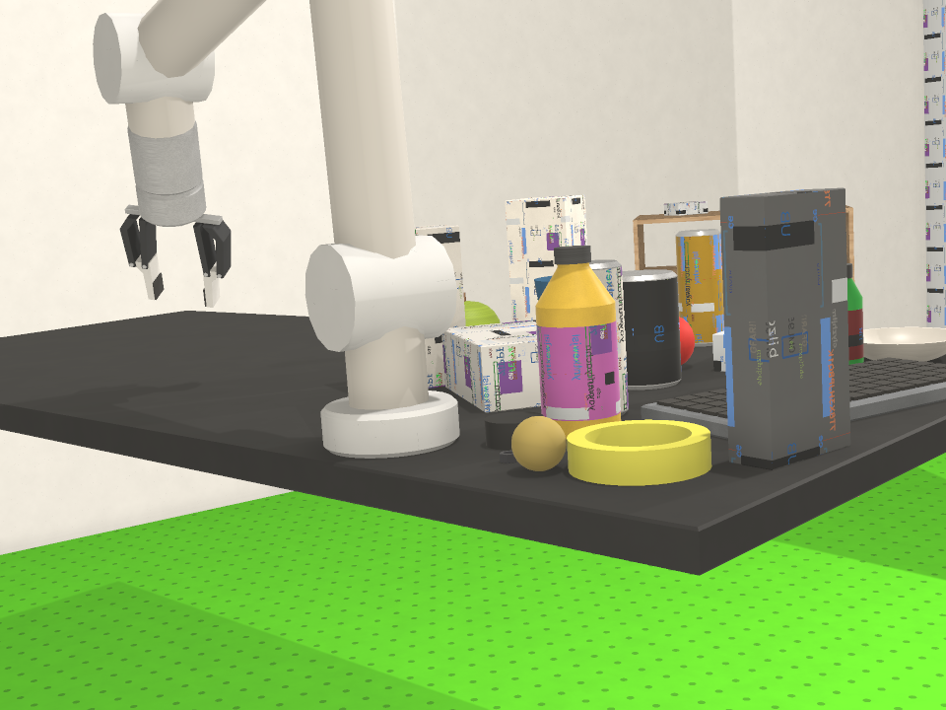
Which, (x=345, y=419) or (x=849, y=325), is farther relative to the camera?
(x=849, y=325)

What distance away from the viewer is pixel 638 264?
3.155 m

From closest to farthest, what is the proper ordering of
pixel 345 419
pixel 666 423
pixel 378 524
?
pixel 666 423 < pixel 345 419 < pixel 378 524

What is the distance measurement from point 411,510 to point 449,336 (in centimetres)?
35.1

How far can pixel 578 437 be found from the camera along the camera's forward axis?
0.875 m

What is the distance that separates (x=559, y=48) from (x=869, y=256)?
1760 mm

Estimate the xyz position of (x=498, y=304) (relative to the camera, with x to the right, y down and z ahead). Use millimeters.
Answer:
(81, -165, 3952)

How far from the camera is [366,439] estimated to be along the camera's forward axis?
3.131ft

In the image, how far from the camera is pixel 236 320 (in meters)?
2.051

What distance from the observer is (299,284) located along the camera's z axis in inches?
139.65

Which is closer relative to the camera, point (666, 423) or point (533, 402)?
point (666, 423)

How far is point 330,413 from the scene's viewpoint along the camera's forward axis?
977 mm

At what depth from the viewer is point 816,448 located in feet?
2.855

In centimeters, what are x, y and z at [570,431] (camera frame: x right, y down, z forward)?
(7.8, 6.1, 97.9)

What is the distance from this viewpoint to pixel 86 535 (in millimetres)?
3257

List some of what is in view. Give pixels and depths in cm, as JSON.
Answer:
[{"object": "can", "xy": [701, 282], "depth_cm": 140.9}, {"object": "bottle", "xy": [577, 344], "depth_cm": 96.7}]

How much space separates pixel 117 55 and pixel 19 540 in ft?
7.567

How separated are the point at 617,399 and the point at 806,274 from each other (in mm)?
205
